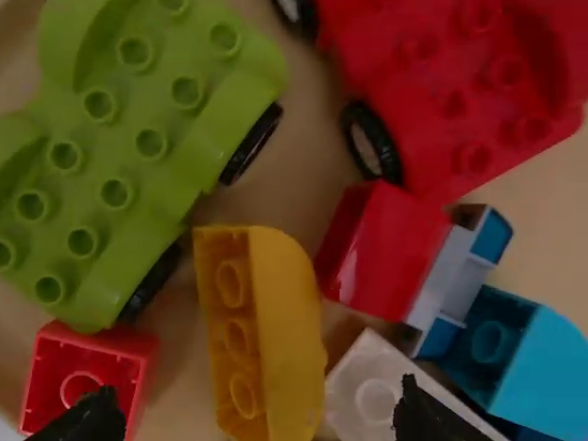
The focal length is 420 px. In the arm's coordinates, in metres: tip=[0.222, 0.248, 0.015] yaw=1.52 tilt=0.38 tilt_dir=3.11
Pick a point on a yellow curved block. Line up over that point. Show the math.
Yellow curved block: pixel (272, 340)
Spot straight below the gripper: (256, 396)
Gap right in the picture ~ 0.003 m
Gap up in the picture ~ 0.014 m
Picture right, in the arm's axes = (cos(yaw), sin(yaw)) = (cos(1.52), sin(1.52)) = (0.051, 0.999)
Picture up, in the arm's axes = (-sin(yaw), cos(yaw)) = (-0.999, 0.051)
Move = gap right * picture right + gap up * picture up = 0.003 * (0.051, 0.999) + 0.014 * (-0.999, 0.051) = (-0.014, 0.004) m
Goal = tip + move = (0.222, 0.248) + (-0.014, 0.004) = (0.208, 0.252) m
Length of the move = sqrt((-0.014)**2 + 0.004**2) = 0.015 m
Lined up before the move (within 0.02 m)? 0.015 < 0.02, so yes
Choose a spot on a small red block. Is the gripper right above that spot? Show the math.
Small red block: pixel (85, 379)
Spot straight below the gripper: (256, 396)
Gap right in the picture ~ -0.051 m
Gap up in the picture ~ -0.003 m
Picture right, in the arm's axes = (cos(yaw), sin(yaw)) = (cos(1.52), sin(1.52)) = (0.051, 0.999)
Picture up, in the arm's axes = (-sin(yaw), cos(yaw)) = (-0.999, 0.051)
Move = gap right * picture right + gap up * picture up = -0.051 * (0.051, 0.999) + (-0.003) * (-0.999, 0.051) = (0.000, -0.051) m
Goal = tip + move = (0.222, 0.248) + (0.000, -0.051) = (0.222, 0.197) m
Length of the move = sqrt(0.000**2 + (-0.051)**2) = 0.051 m
Lined up (within 0.02 m)? 0.051 >= 0.02, so no
